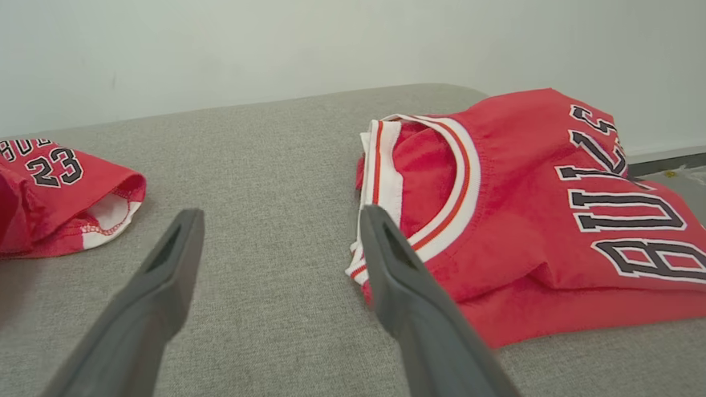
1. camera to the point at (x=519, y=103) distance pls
291 mm.
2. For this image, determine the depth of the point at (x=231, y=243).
239 mm.
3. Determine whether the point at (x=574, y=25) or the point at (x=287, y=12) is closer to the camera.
The point at (x=287, y=12).
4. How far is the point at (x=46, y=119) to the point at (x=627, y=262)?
696 mm.
